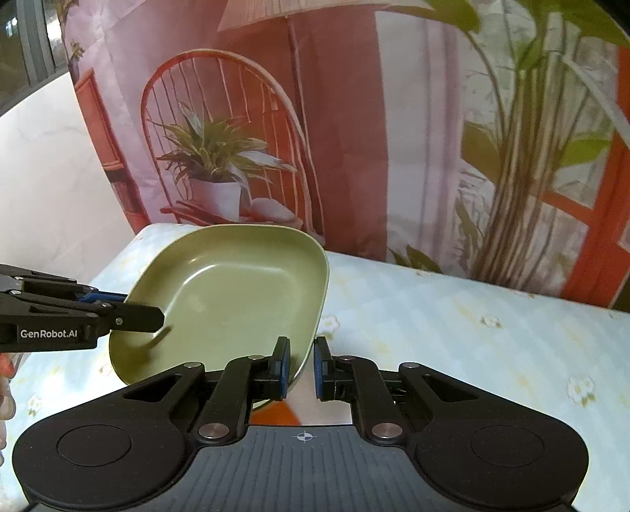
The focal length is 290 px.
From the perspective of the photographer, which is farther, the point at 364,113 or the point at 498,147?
the point at 364,113

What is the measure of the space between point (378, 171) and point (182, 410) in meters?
0.36

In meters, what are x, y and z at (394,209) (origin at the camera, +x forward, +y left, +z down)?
(0.387, -0.128, -0.091)

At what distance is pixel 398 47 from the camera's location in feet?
0.76

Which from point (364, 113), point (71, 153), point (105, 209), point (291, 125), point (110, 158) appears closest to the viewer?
point (364, 113)

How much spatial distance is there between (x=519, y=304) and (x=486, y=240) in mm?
97

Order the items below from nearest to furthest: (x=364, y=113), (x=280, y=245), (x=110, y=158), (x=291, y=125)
(x=280, y=245), (x=364, y=113), (x=291, y=125), (x=110, y=158)

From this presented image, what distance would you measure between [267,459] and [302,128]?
1.297ft

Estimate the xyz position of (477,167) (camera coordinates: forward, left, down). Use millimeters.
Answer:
(282, -205, -125)

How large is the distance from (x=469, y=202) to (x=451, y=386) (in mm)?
317

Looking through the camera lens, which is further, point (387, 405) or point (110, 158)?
point (110, 158)

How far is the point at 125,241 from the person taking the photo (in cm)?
100.7

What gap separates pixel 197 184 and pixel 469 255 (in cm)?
51.0

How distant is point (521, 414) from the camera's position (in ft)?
0.17

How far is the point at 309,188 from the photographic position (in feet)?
1.44

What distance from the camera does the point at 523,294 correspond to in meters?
0.30

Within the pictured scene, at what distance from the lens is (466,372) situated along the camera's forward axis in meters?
0.24

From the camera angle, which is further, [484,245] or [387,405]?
[484,245]

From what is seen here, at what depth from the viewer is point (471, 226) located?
0.33m

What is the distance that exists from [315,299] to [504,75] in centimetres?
29.6

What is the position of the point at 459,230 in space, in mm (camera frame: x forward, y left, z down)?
(350, -211, -59)

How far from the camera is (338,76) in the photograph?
290 millimetres

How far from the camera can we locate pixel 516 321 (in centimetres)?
26.5
